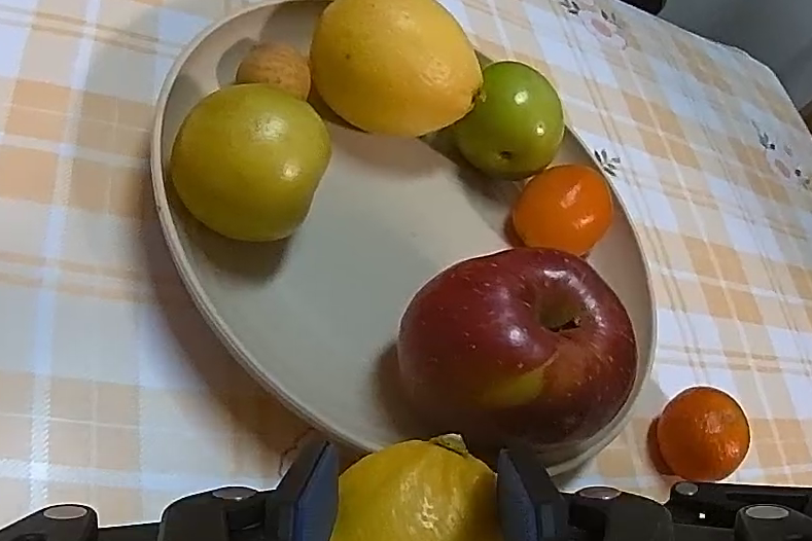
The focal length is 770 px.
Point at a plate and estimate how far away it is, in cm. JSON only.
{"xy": [306, 309], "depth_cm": 23.6}
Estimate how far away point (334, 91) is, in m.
0.266
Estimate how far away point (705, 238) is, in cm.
39.6
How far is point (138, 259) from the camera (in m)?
0.218
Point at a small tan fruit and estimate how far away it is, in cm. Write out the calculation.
Pixel: (272, 63)
Edge pixels: (243, 59), (310, 76)
Apparent size = √((310 − 243)² + (76 − 59)²) = 69 px
Actual size ≈ 2.4 cm
Depth = focal length × actual size ÷ apparent size = 770 × 2.4 ÷ 69 = 26.8 cm
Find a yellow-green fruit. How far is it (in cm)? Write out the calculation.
Pixel: (391, 63)
Edge pixels: (310, 60), (478, 60)
Apparent size = 478 − 310 = 168 px
Actual size ≈ 6.0 cm
Depth = focal length × actual size ÷ apparent size = 770 × 6.0 ÷ 168 = 27.5 cm
